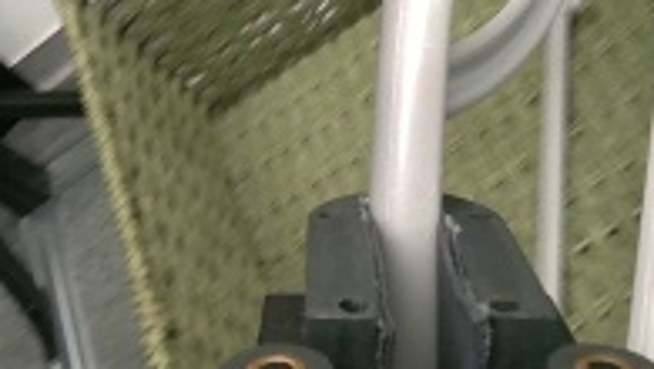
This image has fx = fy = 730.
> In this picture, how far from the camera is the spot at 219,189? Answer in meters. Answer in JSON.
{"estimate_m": 0.341}
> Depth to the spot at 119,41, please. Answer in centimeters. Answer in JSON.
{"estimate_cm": 33.1}
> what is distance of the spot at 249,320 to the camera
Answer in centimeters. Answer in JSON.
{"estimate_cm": 28.0}
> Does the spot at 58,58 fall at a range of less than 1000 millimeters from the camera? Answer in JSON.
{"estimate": false}
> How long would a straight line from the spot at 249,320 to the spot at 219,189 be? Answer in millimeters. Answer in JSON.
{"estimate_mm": 82}
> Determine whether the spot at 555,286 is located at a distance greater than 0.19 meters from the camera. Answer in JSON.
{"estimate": true}
